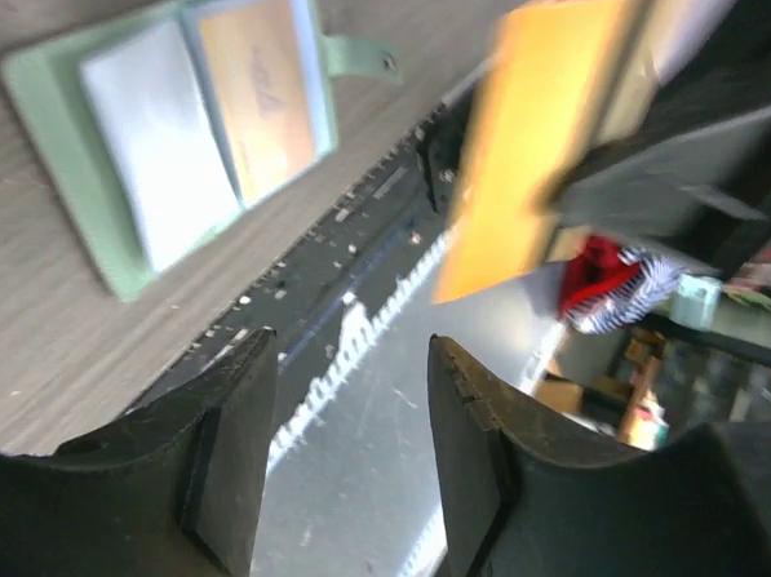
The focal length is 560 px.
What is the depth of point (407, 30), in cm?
35.8
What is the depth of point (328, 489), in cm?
43.9
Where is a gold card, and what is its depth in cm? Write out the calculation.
Position in the image: (247, 35)
Opposite edges: (241, 6), (287, 180)
Span in pixels = √((287 − 241)² + (180 − 6)²) = 180 px
Physical span ≈ 8.5 cm
Distance from the camera = focal length × physical span / span in pixels = 560 × 8.5 / 180 = 26.4 cm
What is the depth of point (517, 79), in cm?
12.4
